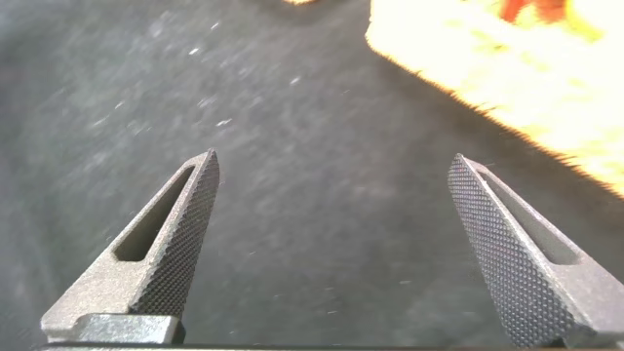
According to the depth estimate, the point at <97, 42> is 34.7 centimetres from the camera.
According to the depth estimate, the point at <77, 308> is 7.1 centimetres from the camera.
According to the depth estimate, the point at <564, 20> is 26.7 centimetres from the camera.
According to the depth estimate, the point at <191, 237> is 10.4 centimetres from the camera.
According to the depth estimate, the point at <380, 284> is 20.2 centimetres from the camera.
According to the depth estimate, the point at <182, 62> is 31.5 centimetres from the camera.
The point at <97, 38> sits 35.1 centimetres from the camera.
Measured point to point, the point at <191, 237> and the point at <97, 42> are 35.7 centimetres apart.
